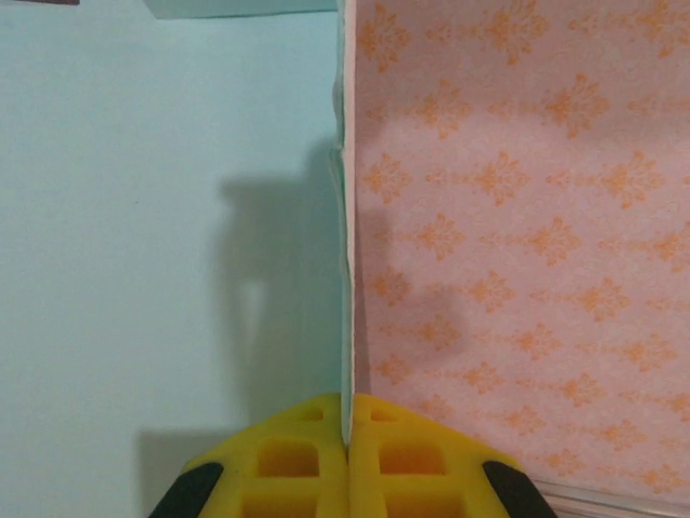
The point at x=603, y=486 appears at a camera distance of 61.3 centimeters.
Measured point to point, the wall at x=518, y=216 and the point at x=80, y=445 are 44.8 centimeters apart.
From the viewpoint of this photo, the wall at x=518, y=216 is 46.0 centimeters away.
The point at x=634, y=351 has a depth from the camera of 50.1 centimeters.
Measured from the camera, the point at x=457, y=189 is 46.3 centimeters away.
